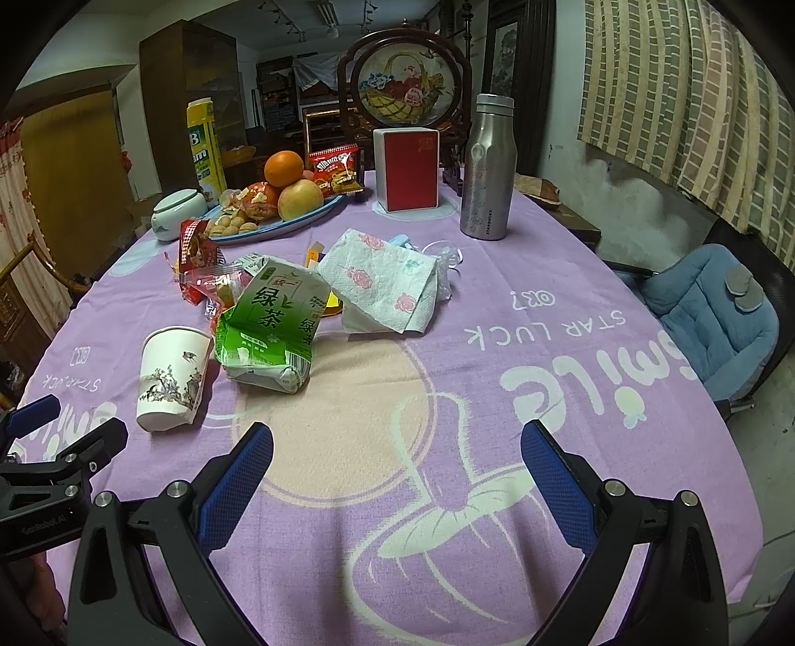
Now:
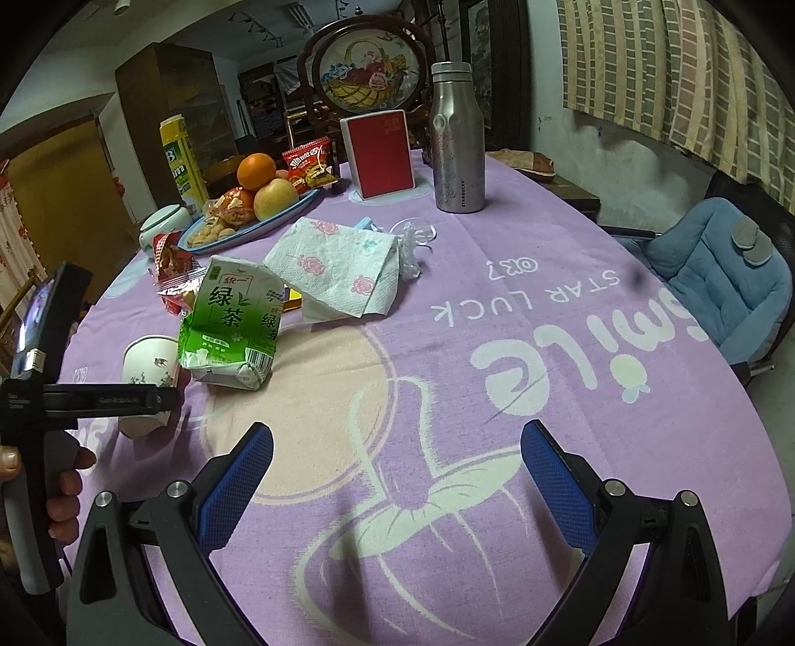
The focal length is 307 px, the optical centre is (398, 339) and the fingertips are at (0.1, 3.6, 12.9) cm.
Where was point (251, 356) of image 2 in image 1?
[292, 360]
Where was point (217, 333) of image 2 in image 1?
[254, 332]
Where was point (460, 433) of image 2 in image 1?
[493, 446]
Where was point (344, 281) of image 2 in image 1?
[388, 297]
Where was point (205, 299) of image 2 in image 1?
[250, 297]
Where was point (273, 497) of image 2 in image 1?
[318, 500]
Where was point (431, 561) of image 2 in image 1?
[470, 557]
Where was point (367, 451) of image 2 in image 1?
[412, 459]
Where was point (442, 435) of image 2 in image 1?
[477, 446]
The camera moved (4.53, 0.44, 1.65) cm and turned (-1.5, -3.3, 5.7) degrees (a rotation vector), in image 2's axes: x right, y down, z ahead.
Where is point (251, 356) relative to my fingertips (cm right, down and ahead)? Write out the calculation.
In image 1: (292, 360)
Lens distortion: too large to triangulate
Depth by eye: about 21.8 cm
Right of the camera: about -11.4 cm
Down from the camera: about 1.4 cm
Offset = (right, down, depth) - fingertips = (-11.4, 1.4, 21.8) - (0.1, 3.6, 12.9) = (-11.5, -2.2, 8.9) cm
Is that point where the fingertips would close? no
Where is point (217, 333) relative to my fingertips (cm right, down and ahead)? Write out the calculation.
In image 1: (254, 332)
Lens distortion: too large to triangulate
Depth by eye: about 22.4 cm
Right of the camera: about -15.1 cm
Down from the camera: about -0.5 cm
Offset = (right, down, depth) - fingertips = (-15.1, -0.5, 22.4) - (0.1, 3.6, 12.9) = (-15.2, -4.1, 9.5) cm
Is that point where the fingertips would close? no
